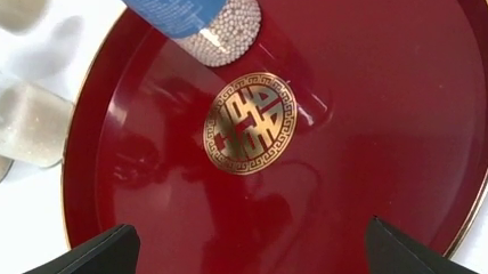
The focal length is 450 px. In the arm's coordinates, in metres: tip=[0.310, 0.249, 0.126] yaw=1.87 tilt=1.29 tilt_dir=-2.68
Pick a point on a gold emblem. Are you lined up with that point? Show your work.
Gold emblem: pixel (249, 122)
Going straight down, the gripper lands at: (354, 272)
Error right in the image ≈ -0.060 m
Error up in the image ≈ 0.101 m
Image right, in the arm's axes = (cos(yaw), sin(yaw)) = (cos(1.87), sin(1.87)) = (-0.295, 0.956)
Image up, in the arm's axes = (-sin(yaw), cos(yaw)) = (-0.956, -0.295)
Move = error right × image right + error up × image up = -0.060 × (-0.295, 0.956) + 0.101 × (-0.956, -0.295) = (-0.079, -0.087) m
New position = tip + move = (0.310, 0.249) + (-0.079, -0.087) = (0.231, 0.162) m
Distance to move = √((-0.079)² + (-0.087)²) = 0.118 m
Lined up (within 0.02 m)? 0.118 ≥ 0.02, so no
